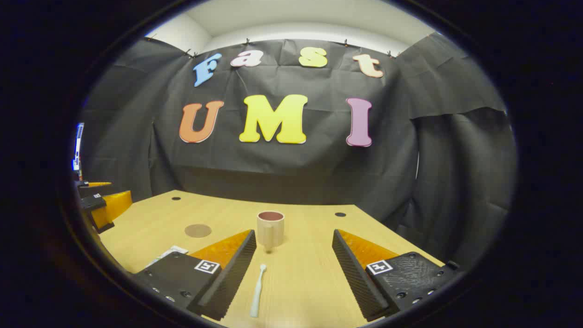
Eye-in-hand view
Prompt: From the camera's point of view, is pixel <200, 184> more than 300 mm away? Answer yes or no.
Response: Yes.

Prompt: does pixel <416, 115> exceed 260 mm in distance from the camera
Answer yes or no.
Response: Yes.

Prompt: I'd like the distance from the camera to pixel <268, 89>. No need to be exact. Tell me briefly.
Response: 739 mm.

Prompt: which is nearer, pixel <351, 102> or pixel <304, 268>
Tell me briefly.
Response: It looks like pixel <304, 268> is nearer.

